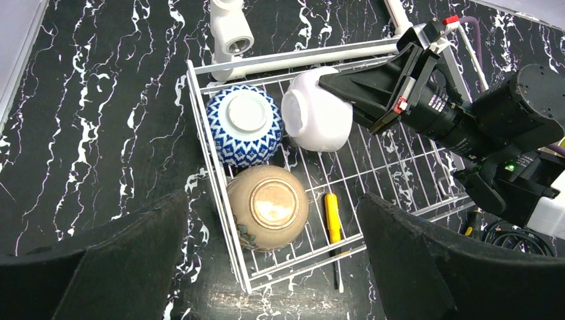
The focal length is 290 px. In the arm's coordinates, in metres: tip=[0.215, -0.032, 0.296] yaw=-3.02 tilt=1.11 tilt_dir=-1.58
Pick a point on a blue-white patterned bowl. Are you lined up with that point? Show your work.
Blue-white patterned bowl: at (242, 109)
Going straight down, the gripper lands at: (233, 213)
Error right in the image ≈ 0.006 m
Error up in the image ≈ 0.123 m
Image right, in the arm's axes = (cos(yaw), sin(yaw)) = (cos(-3.02), sin(-3.02)) = (-0.993, -0.121)
Image up, in the arm's axes = (-sin(yaw), cos(yaw)) = (0.121, -0.993)
Move = error right × image right + error up × image up = 0.006 × (-0.993, -0.121) + 0.123 × (0.121, -0.993) = (0.009, -0.123) m
Target = tip + move = (0.215, -0.032) + (0.009, -0.123) = (0.224, -0.155) m
Distance to move = √(0.009² + (-0.123)²) = 0.123 m
Lined up (within 0.02 m)? 0.123 ≥ 0.02, so no
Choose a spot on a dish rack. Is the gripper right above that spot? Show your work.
Dish rack: at (348, 173)
Going straight down, the gripper lands at: (233, 213)
Error right in the image ≈ 0.197 m
Error up in the image ≈ 0.074 m
Image right, in the arm's axes = (cos(yaw), sin(yaw)) = (cos(-3.02), sin(-3.02)) = (-0.993, -0.121)
Image up, in the arm's axes = (-sin(yaw), cos(yaw)) = (0.121, -0.993)
Move = error right × image right + error up × image up = 0.197 × (-0.993, -0.121) + 0.074 × (0.121, -0.993) = (-0.187, -0.097) m
Target = tip + move = (0.215, -0.032) + (-0.187, -0.097) = (0.028, -0.129) m
Distance to move = √((-0.187)² + (-0.097)²) = 0.211 m
Lined up (within 0.02 m)? 0.211 ≥ 0.02, so no
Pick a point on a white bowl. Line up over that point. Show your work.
White bowl: at (316, 113)
Going straight down, the gripper lands at: (233, 213)
Error right in the image ≈ 0.086 m
Error up in the image ≈ 0.111 m
Image right, in the arm's axes = (cos(yaw), sin(yaw)) = (cos(-3.02), sin(-3.02)) = (-0.993, -0.121)
Image up, in the arm's axes = (-sin(yaw), cos(yaw)) = (0.121, -0.993)
Move = error right × image right + error up × image up = 0.086 × (-0.993, -0.121) + 0.111 × (0.121, -0.993) = (-0.072, -0.121) m
Target = tip + move = (0.215, -0.032) + (-0.072, -0.121) = (0.143, -0.153) m
Distance to move = √((-0.072)² + (-0.121)²) = 0.141 m
Lined up before the move (within 0.02 m)? 0.141 ≥ 0.02, so no
